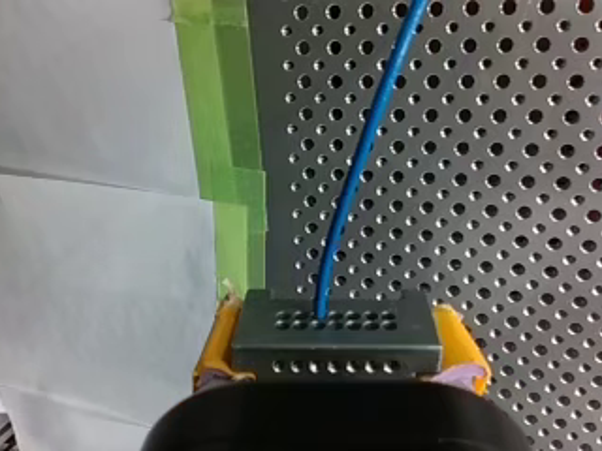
Operator: Depth reading at pixel <499, 40>?
Robot: 32.2 cm
Operator: Which is the more faraway one, pixel <518, 143> or the green tape @ <237, 170>?
Robot: the green tape @ <237, 170>
Operator: How far back from the lens is pixel <392, 119>?
Robot: 35.7 cm
Operator: Find the distance between pixel <452, 237> and the camera.
Robot: 37.8 cm
Operator: I need to know if pixel <518, 294> is closer than 30 cm to the camera.
Robot: no
Operator: How far does pixel <332, 47> lie from the point of view of this shot?
Robot: 35.5 cm
Operator: How far apart, point to point, are pixel <518, 294> and the green tape @ <237, 170>?
Robot: 21.1 cm
